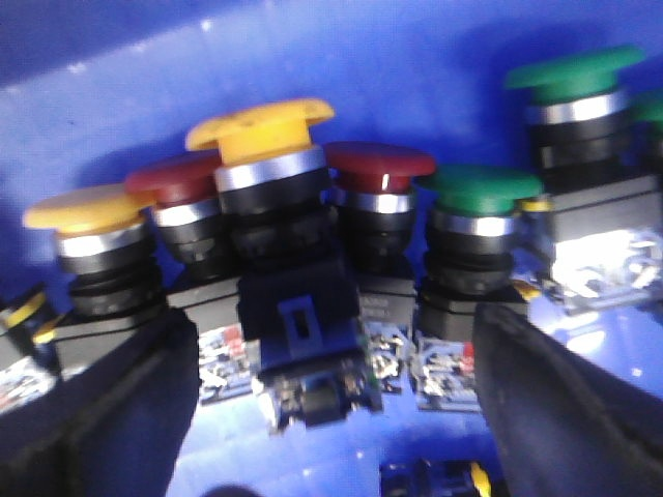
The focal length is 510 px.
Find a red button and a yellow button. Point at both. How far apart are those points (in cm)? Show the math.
Red button: at (180, 180), depth ≈ 14.7 cm
Yellow button: at (263, 132), depth ≈ 12.9 cm
Offset in the image plane ≈ 2.8 cm
Depth offset = 14.7 - 12.9 = 1.8 cm
Distance = √(offset in the image plane² + depth offset²) = √(2.8² + 1.8²) = 3.3 cm
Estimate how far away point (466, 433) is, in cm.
20.1
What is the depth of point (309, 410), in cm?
12.5
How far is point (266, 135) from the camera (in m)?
0.129
